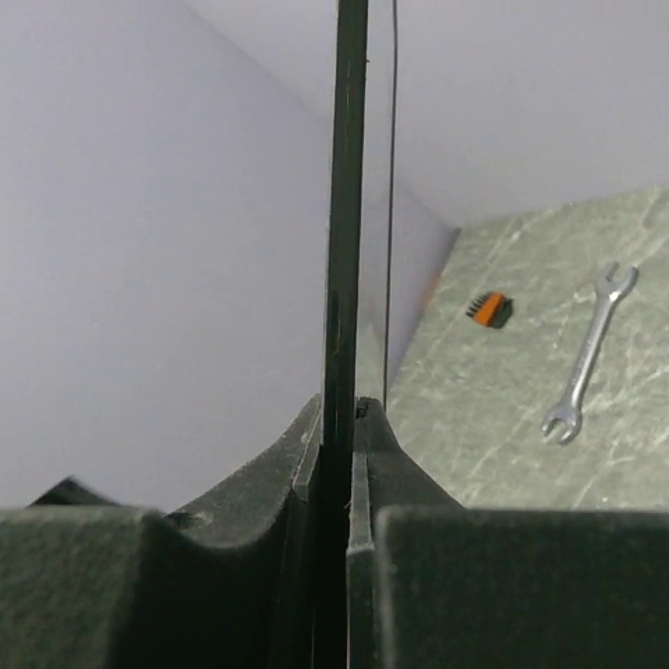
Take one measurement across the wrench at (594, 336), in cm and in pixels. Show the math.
True span ≈ 18.2 cm
Endpoints: (561, 423), (617, 278)
Span in the image = √((617 − 561)² + (423 − 278)²) = 155 px
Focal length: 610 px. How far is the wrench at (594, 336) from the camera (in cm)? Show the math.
Distance = focal length × true span ÷ span in the image = 610 × 18.2 ÷ 155 = 71.6 cm
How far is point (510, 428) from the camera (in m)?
0.713
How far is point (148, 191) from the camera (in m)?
0.770
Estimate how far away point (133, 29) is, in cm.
75.7
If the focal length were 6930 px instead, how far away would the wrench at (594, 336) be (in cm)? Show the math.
Distance = focal length × true span ÷ span in the image = 6930 × 18.2 ÷ 155 = 813.7 cm
